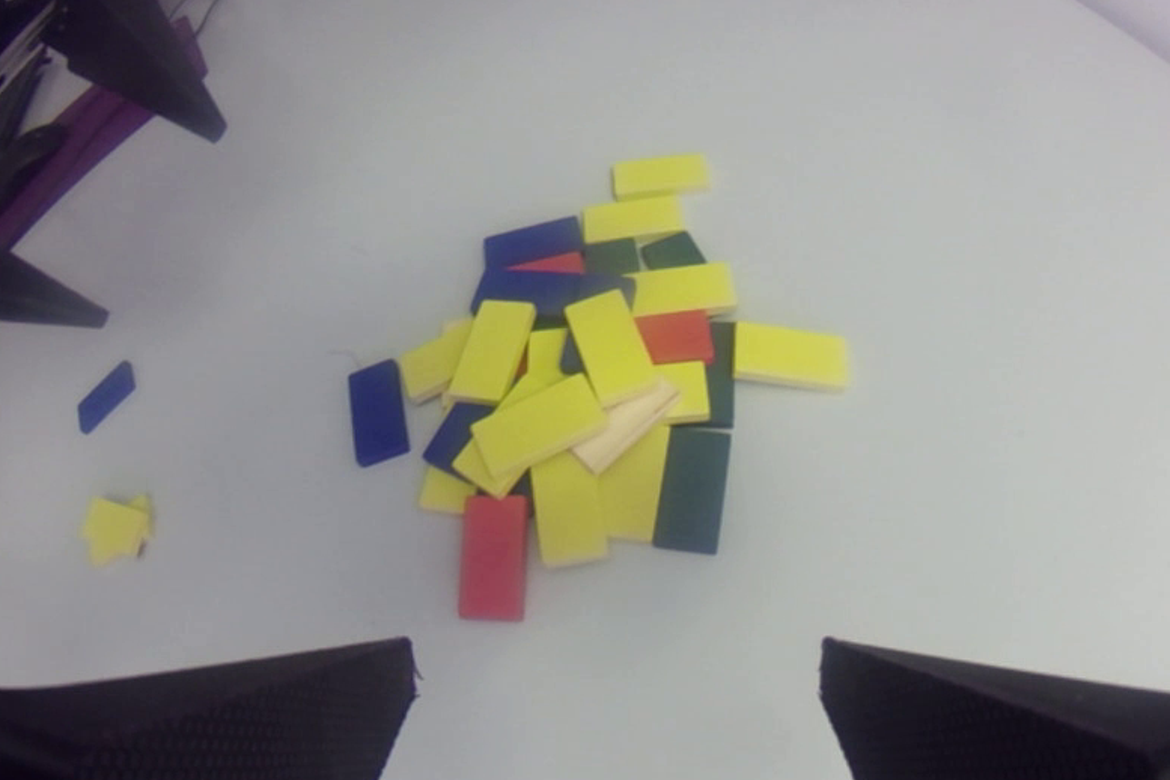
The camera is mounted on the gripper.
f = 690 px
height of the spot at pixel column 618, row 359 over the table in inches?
Its height is 0.9 inches.

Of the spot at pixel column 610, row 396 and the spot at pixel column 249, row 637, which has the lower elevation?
The spot at pixel column 249, row 637 is lower.

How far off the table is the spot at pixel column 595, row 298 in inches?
It's 0.9 inches up.

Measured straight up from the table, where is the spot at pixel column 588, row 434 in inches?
Its height is 0.8 inches.

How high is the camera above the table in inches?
It's 8.7 inches up.

